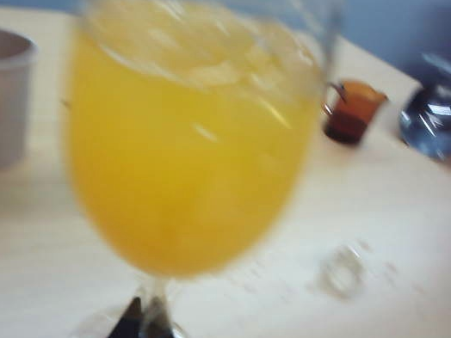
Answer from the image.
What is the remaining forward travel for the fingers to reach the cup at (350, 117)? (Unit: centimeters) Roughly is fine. 37cm or so.
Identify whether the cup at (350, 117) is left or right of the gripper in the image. Going by the photo, right.
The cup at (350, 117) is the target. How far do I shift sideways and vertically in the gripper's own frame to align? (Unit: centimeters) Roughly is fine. Move the gripper 21cm to the right and 11cm down.
